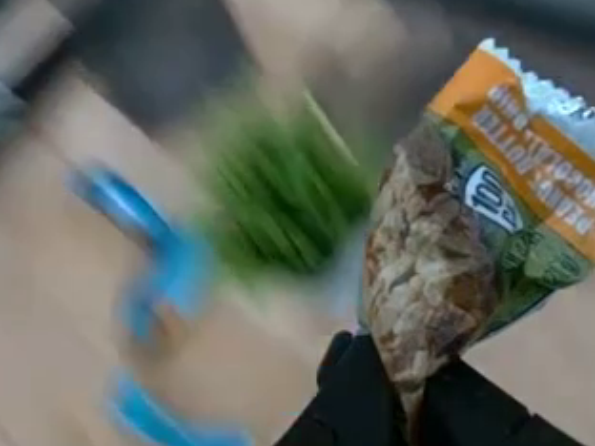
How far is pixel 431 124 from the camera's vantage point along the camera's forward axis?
0.313 ft

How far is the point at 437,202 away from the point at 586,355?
302mm

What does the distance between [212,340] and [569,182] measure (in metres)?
0.387

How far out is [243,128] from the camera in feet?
1.138

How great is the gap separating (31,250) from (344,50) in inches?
13.07

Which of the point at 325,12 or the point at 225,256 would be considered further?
the point at 325,12

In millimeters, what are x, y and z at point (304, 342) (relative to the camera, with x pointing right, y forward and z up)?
(5, 418, -81)

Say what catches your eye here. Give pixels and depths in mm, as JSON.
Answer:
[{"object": "tan-and-green granola bar", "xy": [485, 223], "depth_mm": 89}]

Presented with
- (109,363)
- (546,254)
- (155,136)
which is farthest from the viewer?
(155,136)

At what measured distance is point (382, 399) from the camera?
77 millimetres

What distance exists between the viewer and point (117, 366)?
1.538 feet

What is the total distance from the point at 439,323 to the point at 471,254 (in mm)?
11

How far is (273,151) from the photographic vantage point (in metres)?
0.329

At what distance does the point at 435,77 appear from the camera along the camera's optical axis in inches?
19.28

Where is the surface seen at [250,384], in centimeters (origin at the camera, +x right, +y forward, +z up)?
(-3.1, 41.8, -10.9)

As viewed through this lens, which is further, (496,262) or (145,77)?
(145,77)

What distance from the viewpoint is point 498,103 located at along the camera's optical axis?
0.092 m

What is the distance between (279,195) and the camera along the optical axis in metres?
0.324
